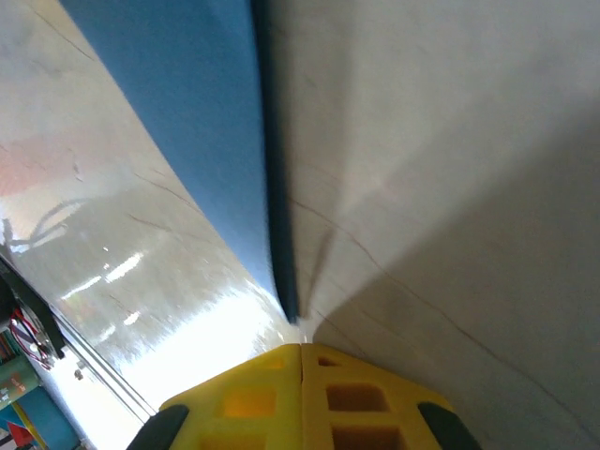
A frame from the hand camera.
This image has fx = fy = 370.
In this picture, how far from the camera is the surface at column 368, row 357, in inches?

3.1 inches

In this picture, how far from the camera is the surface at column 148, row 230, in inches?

4.8 inches

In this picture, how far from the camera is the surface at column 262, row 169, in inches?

2.9 inches

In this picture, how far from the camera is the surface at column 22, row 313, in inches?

14.3 inches

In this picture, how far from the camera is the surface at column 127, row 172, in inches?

4.4 inches

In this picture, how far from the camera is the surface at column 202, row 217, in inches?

3.8 inches

